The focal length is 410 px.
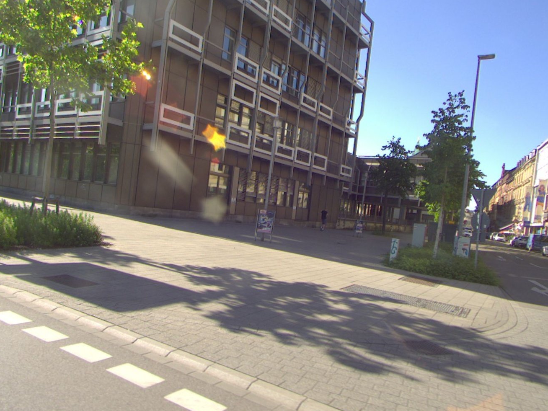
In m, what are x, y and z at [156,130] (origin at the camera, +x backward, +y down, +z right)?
(-20.06, -3.52, -5.73)

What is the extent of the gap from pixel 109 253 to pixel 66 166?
18967mm

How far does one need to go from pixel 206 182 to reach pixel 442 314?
18.8 meters

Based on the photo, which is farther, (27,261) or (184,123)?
(184,123)

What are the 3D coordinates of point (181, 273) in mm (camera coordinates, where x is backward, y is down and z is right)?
(-8355, 1332, -1900)

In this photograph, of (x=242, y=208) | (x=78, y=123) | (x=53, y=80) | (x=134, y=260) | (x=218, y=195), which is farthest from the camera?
(x=242, y=208)

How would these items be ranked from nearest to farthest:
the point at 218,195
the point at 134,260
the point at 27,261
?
the point at 27,261, the point at 134,260, the point at 218,195

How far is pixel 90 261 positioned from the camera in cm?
867

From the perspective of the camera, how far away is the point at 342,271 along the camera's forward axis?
11.5m

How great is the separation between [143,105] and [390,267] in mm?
14166

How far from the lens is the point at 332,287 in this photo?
28.9ft

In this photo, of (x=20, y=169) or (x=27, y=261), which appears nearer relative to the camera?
(x=27, y=261)

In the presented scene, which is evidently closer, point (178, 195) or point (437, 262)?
point (437, 262)

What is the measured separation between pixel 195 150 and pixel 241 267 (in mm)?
14879

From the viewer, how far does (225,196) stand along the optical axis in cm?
2692

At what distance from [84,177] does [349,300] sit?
778 inches

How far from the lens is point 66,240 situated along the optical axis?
9920 millimetres

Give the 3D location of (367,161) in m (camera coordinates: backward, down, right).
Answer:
(-59.22, -5.91, 13.25)

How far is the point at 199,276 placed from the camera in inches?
324

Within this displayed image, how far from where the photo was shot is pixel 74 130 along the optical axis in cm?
2117

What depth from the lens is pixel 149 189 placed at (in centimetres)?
2138

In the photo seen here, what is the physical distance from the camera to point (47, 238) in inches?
376

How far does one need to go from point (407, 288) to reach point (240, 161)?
18555mm
